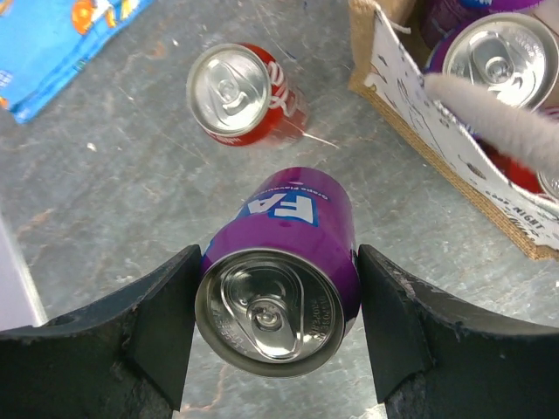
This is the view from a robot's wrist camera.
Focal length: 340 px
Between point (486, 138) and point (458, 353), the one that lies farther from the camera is point (486, 138).
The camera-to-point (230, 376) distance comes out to 36.7 cm.
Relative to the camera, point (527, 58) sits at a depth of 16.8 cm.
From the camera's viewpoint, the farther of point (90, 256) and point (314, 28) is point (90, 256).
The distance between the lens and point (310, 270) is 11.4 cm.
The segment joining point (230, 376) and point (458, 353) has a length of 35.5 cm.
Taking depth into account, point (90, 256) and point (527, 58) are 42.7 cm apart.
